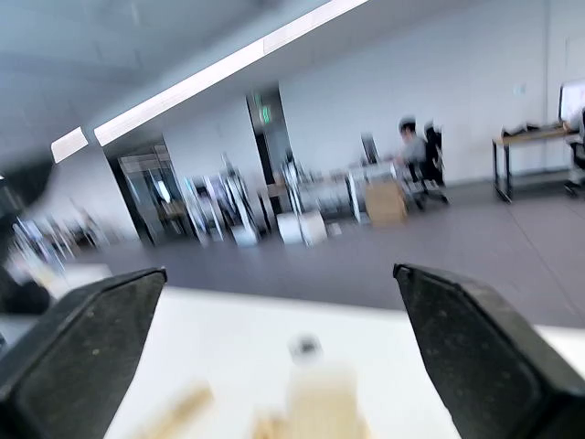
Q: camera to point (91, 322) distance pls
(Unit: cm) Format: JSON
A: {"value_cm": 6.4}
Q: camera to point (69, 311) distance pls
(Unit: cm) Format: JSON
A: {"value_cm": 6.1}
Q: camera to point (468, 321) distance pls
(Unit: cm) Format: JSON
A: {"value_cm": 6.3}
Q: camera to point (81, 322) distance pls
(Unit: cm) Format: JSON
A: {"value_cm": 6.1}
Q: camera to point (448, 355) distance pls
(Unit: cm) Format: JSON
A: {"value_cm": 7.1}
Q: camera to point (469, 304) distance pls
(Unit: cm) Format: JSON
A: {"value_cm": 6.3}
